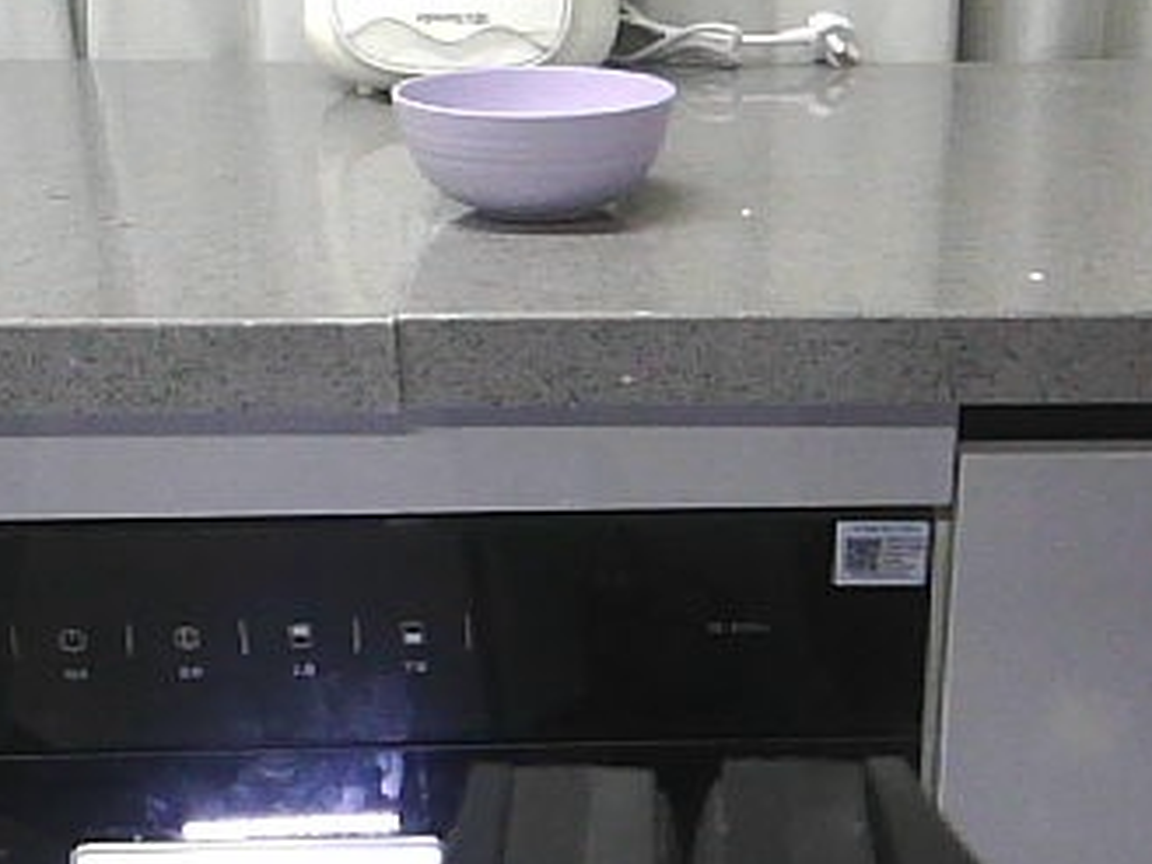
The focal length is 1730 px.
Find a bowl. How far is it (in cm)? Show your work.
Location: (519, 138)
Opposite edges: (407, 143), (660, 143)
Apparent size = 660 − 407 = 253 px
Real size ≈ 11.5 cm
Depth = focal length × real size / apparent size = 1730 × 11.5 / 253 = 78.6 cm
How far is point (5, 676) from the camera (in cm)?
73.9
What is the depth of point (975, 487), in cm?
71.9
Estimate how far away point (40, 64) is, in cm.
124.0
